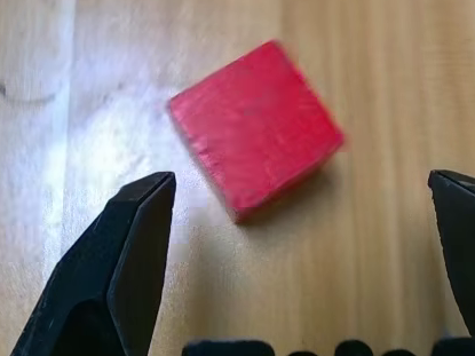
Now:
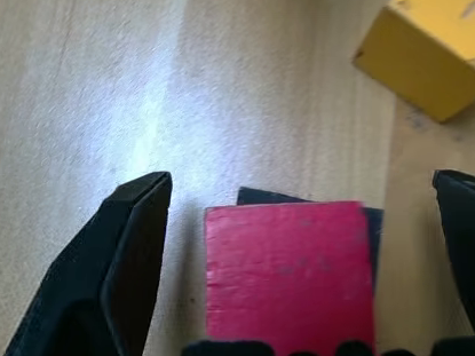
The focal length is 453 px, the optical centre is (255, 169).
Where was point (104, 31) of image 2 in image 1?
out of view
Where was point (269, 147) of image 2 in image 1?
out of view
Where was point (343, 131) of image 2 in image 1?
out of view
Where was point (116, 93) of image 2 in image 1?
out of view
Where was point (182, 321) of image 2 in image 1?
out of view
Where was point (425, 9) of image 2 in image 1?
out of view
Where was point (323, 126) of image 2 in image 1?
out of view
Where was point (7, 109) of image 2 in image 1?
out of view
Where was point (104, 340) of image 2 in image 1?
on the gripper
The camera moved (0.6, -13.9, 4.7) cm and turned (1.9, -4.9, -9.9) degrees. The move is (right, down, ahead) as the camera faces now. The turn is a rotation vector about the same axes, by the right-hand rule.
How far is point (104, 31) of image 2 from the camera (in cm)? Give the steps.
Match in image 1: out of view, so can't triangulate
Depth ~ 15.9 cm
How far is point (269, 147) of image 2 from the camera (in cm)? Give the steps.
Match in image 1: out of view, so can't triangulate
Depth ~ 15.3 cm
